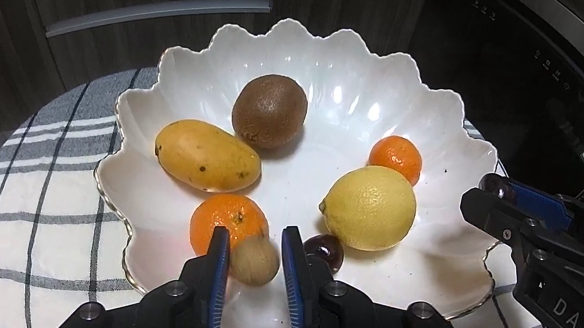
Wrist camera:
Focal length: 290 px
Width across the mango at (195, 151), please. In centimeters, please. It measures about 4.5 cm.
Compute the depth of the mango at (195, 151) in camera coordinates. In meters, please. I'd say 0.182 m.
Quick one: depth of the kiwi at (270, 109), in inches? 8.1 in from the camera.
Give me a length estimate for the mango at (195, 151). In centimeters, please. Around 7.3 cm, longest side.
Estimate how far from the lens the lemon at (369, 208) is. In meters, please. I'd say 0.158 m.
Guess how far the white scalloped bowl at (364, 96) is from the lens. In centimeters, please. 26.2 cm from the camera.
